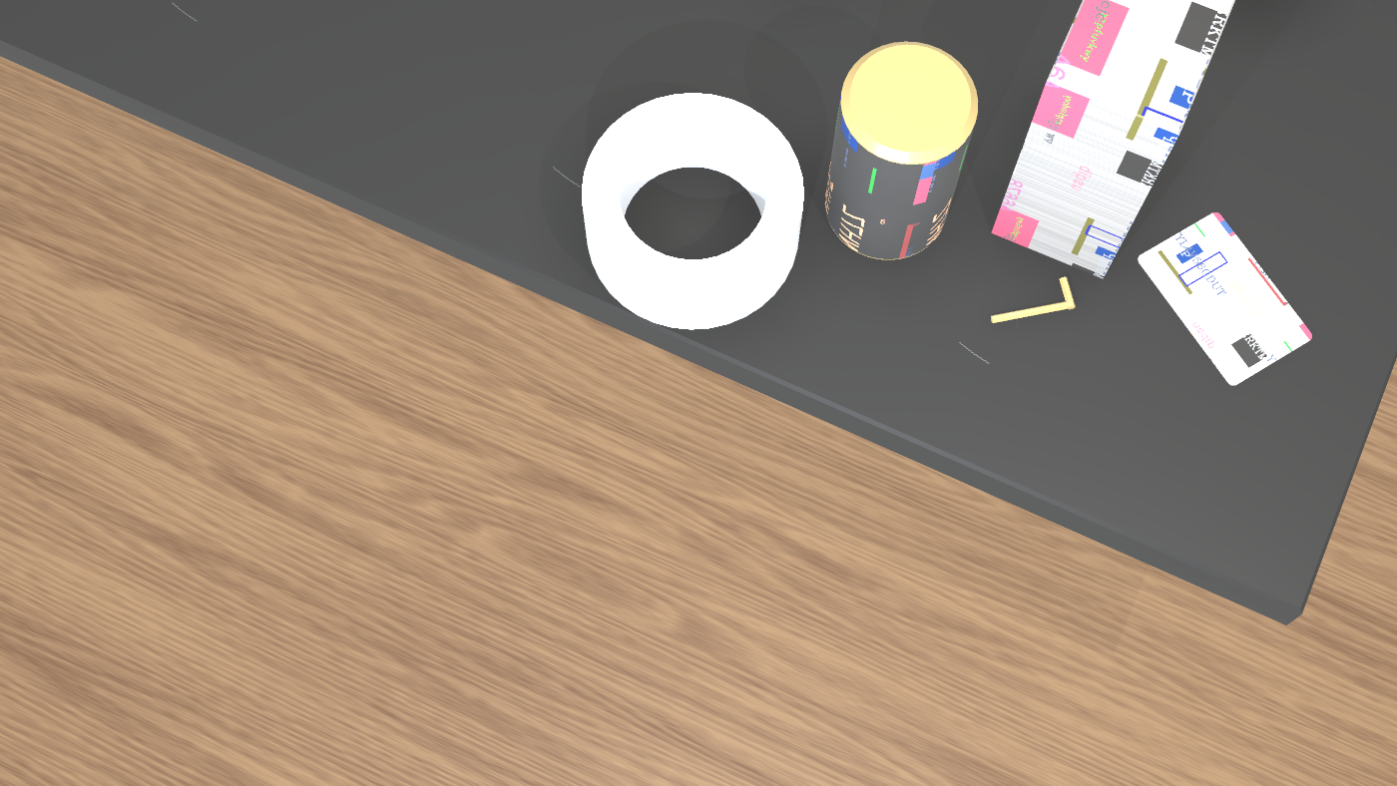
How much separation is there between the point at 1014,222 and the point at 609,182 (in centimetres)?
21.4

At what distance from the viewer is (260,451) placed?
172.0 cm

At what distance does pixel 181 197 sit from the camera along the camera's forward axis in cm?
180.5

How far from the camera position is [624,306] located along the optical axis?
38.97 inches

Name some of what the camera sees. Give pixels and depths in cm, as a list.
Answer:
- can [898, 149]: 88.6 cm
- card [1224, 298]: 99.2 cm

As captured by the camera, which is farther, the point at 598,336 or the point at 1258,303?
the point at 598,336

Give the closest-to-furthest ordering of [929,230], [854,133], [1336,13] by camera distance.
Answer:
1. [854,133]
2. [929,230]
3. [1336,13]

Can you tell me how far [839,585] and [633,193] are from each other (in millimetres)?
746

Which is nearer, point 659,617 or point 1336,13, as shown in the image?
point 1336,13

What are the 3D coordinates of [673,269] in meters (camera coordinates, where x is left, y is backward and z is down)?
(0.013, -0.945, -0.062)

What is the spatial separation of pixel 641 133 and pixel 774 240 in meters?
0.092

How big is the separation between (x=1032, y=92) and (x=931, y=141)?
0.559 feet

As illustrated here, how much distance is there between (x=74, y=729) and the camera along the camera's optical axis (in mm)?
1634

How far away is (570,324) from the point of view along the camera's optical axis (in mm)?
1762

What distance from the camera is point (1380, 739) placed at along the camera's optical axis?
5.363 feet

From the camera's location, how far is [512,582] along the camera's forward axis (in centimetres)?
167.9

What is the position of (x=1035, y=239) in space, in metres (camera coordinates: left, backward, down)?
(-0.178, -0.989, -0.081)

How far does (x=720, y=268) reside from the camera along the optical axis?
37.21 inches
